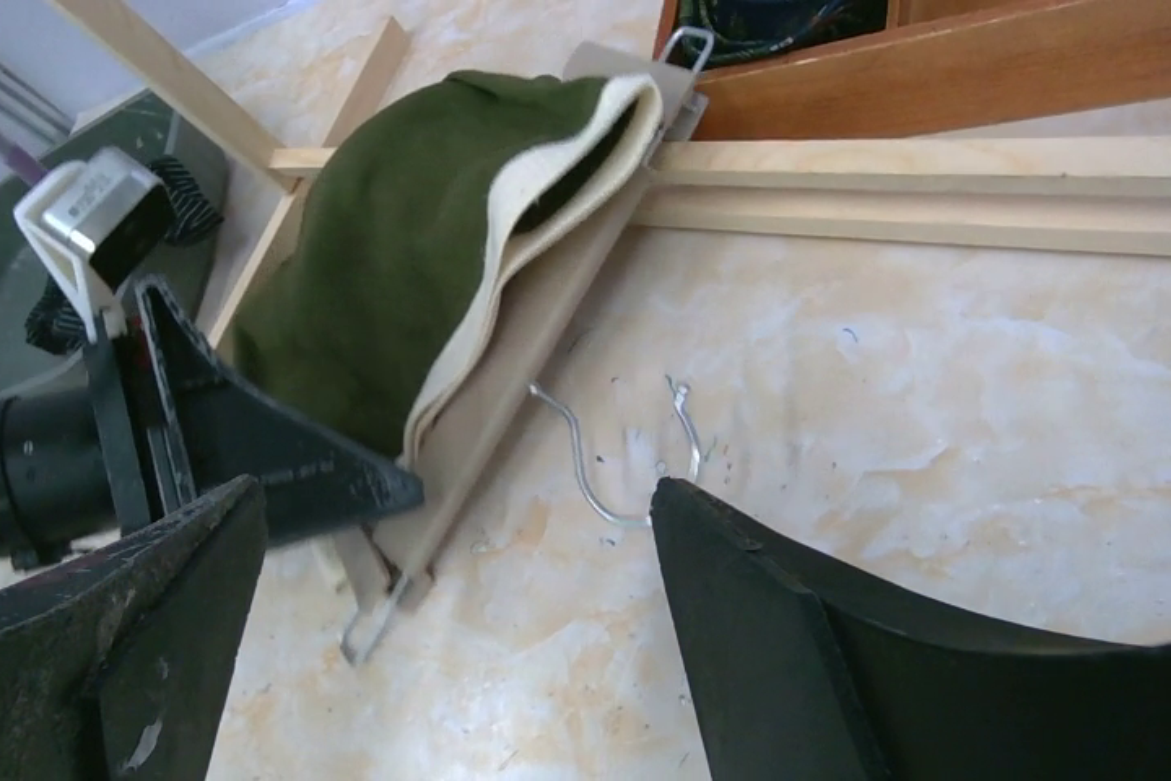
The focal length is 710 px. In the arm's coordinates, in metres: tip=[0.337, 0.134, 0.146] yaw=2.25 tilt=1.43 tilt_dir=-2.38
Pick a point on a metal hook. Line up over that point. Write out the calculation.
Metal hook: at (628, 521)
Where the gripper would land: (664, 619)
Offset right in the picture ≈ -0.008 m
Offset up in the picture ≈ 0.038 m
Picture right, in the arm's axes = (cos(yaw), sin(yaw)) = (cos(2.25), sin(2.25)) = (-0.628, 0.778)
Picture up, in the arm's axes = (-sin(yaw), cos(yaw)) = (-0.778, -0.628)
Move = offset right × picture right + offset up × picture up = -0.008 × (-0.628, 0.778) + 0.038 × (-0.778, -0.628) = (-0.025, -0.030) m
Goal = tip + move = (0.337, 0.134) + (-0.025, -0.030) = (0.312, 0.104) m
Distance to move = √((-0.025)² + (-0.030)²) = 0.039 m
Lined up already (within 0.02 m)? 0.039 ≥ 0.02, so no
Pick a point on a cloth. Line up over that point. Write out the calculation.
Cloth: at (465, 178)
Where the gripper would land: (664, 619)
Offset right in the picture ≈ -0.030 m
Offset up in the picture ≈ 0.158 m
Picture right, in the arm's axes = (cos(yaw), sin(yaw)) = (cos(2.25), sin(2.25)) = (-0.628, 0.778)
Picture up, in the arm's axes = (-sin(yaw), cos(yaw)) = (-0.778, -0.628)
Move = offset right × picture right + offset up × picture up = -0.030 × (-0.628, 0.778) + 0.158 × (-0.778, -0.628) = (-0.104, -0.123) m
Goal = tip + move = (0.337, 0.134) + (-0.104, -0.123) = (0.233, 0.011) m
Distance to move = √((-0.104)² + (-0.123)²) = 0.161 m
Lined up already (within 0.02 m)? 0.161 ≥ 0.02, so no
